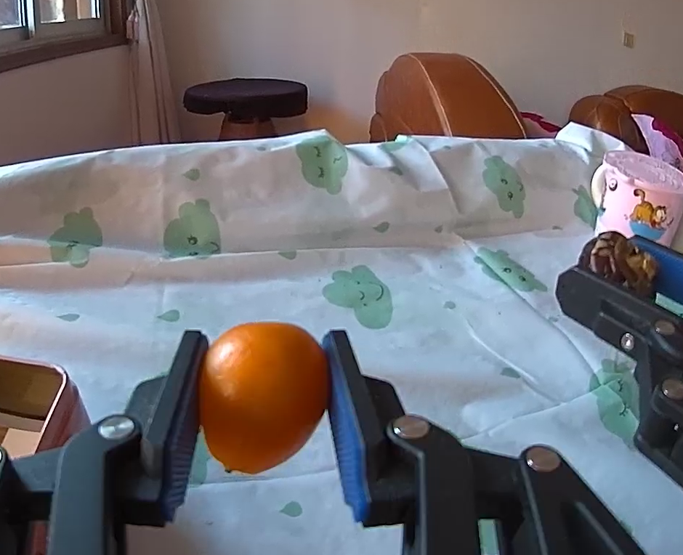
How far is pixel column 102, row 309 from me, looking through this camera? 24.8cm
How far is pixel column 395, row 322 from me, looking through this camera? 27.3cm
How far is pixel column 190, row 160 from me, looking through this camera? 33.5cm
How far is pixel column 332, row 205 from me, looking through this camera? 35.1cm
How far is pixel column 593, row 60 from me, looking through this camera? 213.8cm
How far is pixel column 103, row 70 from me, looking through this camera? 167.2cm
